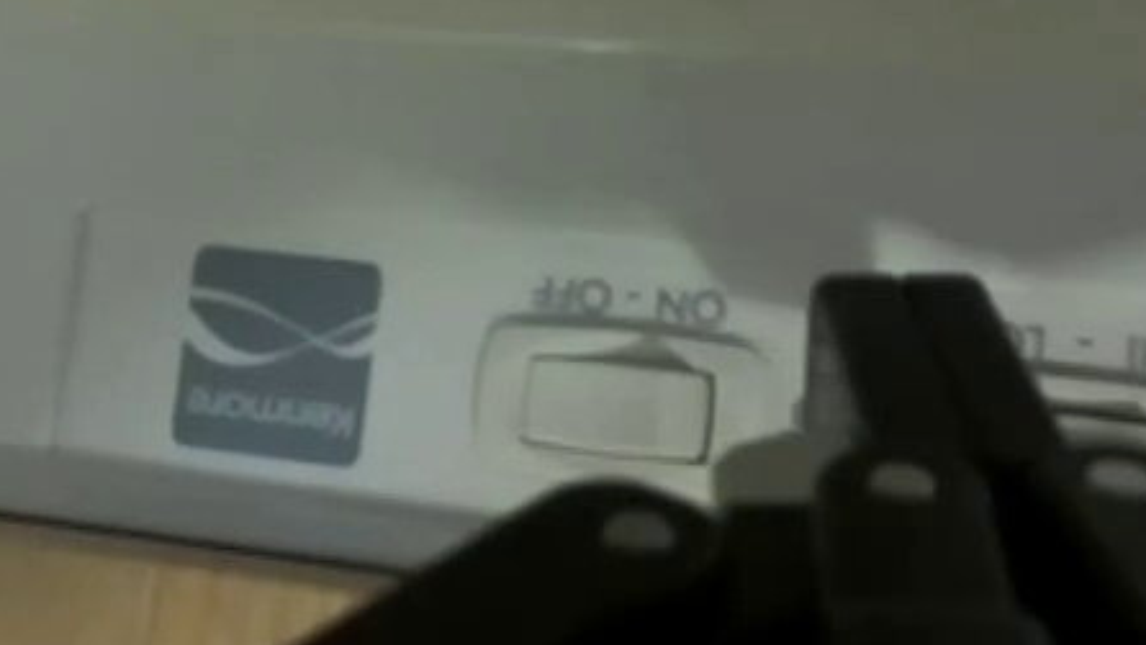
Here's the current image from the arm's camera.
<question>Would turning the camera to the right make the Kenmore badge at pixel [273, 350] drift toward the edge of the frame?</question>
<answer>yes</answer>
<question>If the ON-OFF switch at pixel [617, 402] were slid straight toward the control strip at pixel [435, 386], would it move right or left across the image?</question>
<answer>left</answer>
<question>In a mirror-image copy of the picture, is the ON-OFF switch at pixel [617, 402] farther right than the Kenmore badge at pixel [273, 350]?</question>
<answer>no</answer>
